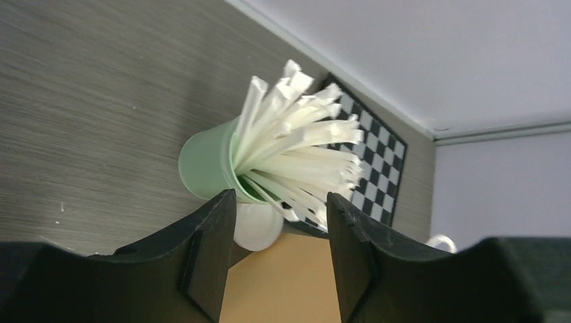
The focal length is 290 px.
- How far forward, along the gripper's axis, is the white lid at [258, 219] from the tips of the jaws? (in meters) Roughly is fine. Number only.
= 0.15
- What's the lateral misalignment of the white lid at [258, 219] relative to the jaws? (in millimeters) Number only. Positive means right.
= -40
